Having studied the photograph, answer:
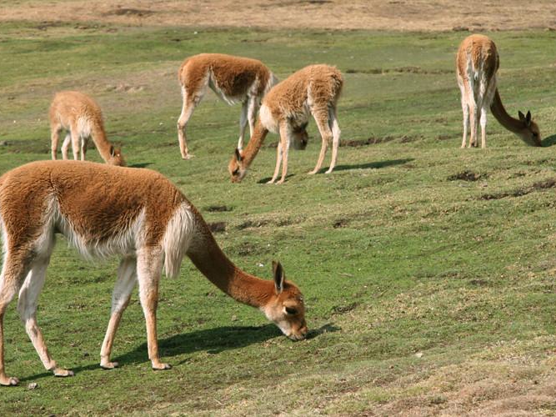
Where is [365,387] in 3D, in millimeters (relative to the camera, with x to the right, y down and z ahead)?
(618, 1263, 7527)

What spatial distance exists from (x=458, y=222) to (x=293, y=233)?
6.62 feet

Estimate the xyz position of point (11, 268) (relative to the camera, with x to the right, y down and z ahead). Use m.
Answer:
(-2.19, 0.49, 8.72)

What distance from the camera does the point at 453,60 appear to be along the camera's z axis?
31666mm

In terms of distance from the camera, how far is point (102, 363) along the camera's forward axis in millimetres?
9055

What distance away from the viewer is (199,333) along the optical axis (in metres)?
10.00

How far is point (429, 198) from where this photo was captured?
1398cm

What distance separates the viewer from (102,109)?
27088 millimetres

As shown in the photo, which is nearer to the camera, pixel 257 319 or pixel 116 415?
pixel 116 415

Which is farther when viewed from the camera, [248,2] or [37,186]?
[248,2]

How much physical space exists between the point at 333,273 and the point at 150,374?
3.34 m

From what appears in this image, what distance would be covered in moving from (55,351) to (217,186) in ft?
25.0

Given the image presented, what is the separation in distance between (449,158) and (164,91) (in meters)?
13.4

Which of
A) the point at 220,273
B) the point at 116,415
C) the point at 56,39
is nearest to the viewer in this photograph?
the point at 116,415

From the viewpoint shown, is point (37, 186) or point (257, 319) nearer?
point (37, 186)

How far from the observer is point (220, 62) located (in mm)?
20828

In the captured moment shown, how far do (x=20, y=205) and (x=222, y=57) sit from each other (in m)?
12.6

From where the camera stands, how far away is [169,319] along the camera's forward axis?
34.2 feet

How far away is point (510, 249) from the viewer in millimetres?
11534

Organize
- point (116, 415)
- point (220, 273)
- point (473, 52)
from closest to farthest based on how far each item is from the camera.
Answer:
point (116, 415) → point (220, 273) → point (473, 52)

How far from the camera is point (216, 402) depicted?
7779mm

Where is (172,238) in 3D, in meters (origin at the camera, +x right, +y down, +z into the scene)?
(-0.89, 0.26, 9.04)

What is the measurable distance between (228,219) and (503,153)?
4.58 m
